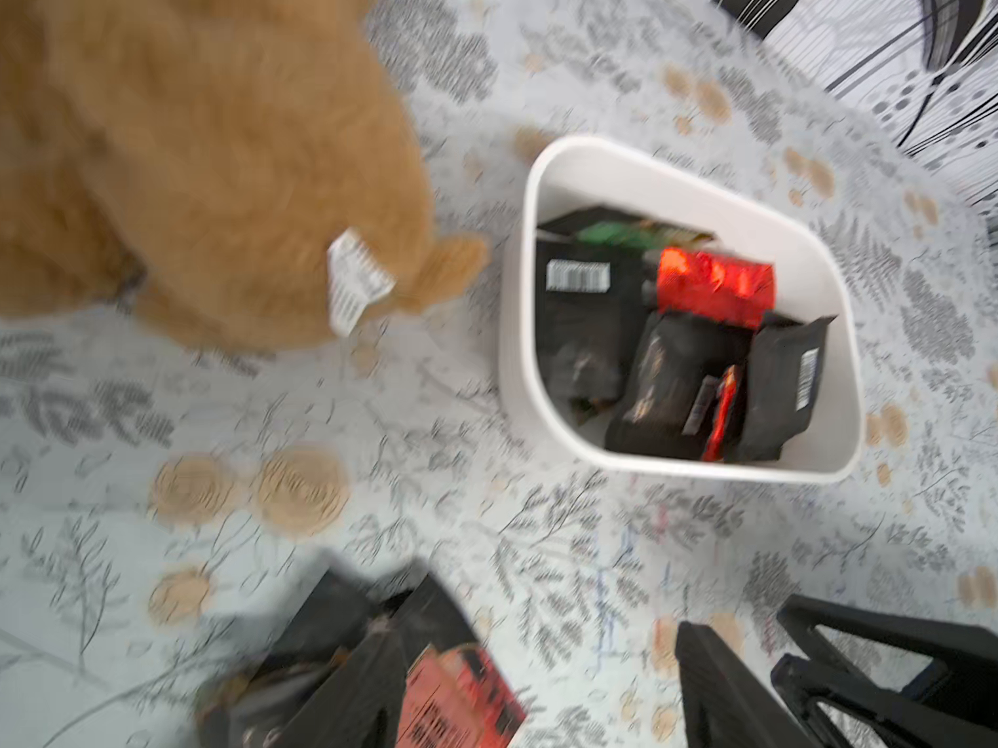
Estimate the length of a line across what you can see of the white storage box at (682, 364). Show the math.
Actual span ≈ 16.5 cm
Endpoints: (673, 474), (698, 177)
Span in pixels = √((698 - 673)² + (474 - 177)²) = 298 px
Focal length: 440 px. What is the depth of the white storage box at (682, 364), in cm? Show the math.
Distance from the camera = focal length × actual span / span in pixels = 440 × 16.5 / 298 = 24.4 cm
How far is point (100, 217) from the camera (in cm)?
15.4
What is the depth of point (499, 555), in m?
0.234
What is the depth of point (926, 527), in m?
0.408
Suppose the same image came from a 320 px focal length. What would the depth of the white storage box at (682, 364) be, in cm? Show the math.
Distance from the camera = focal length × actual span / span in pixels = 320 × 16.5 / 298 = 17.7 cm
